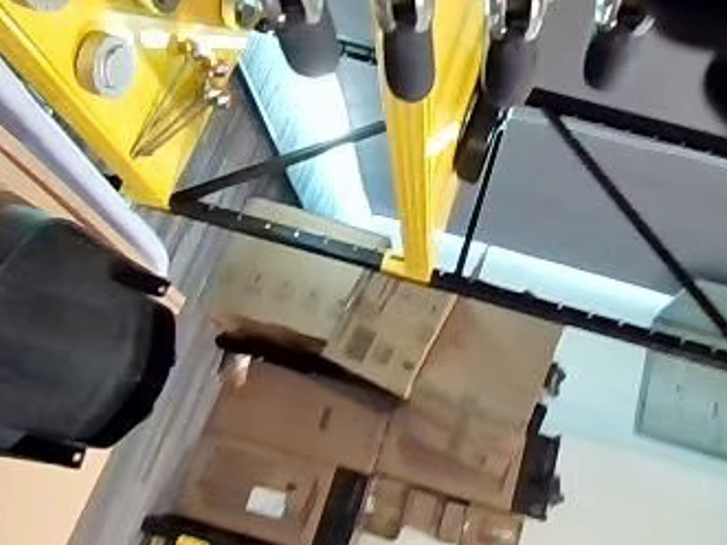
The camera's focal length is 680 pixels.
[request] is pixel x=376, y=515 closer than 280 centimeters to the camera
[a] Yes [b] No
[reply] [a]
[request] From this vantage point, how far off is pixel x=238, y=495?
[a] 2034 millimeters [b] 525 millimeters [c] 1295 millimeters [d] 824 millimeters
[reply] [a]
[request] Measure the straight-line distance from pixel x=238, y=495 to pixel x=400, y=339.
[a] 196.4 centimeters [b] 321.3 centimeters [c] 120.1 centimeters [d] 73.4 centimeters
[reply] [d]
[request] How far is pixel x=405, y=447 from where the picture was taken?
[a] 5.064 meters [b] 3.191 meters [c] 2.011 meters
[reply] [c]
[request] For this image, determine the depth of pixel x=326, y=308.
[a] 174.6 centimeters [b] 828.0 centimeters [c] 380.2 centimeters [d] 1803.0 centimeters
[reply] [a]
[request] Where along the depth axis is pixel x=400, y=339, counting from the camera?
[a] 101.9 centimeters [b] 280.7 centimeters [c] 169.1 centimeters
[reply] [c]
